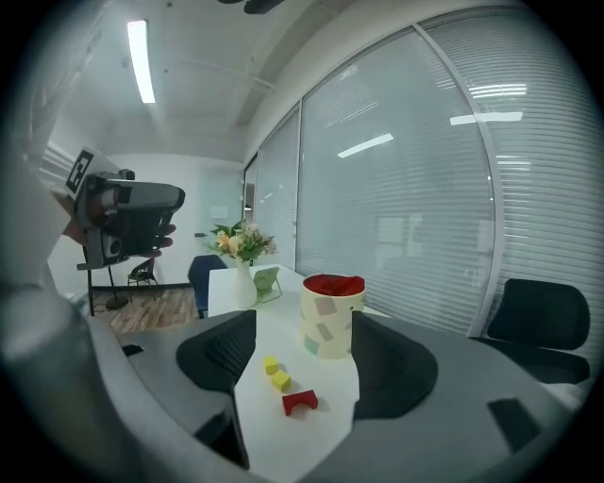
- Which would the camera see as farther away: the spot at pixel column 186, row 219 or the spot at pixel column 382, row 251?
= spot at pixel column 186, row 219
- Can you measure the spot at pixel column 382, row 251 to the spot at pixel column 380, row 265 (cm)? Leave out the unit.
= 6.4
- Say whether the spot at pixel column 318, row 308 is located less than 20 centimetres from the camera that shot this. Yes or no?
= No.
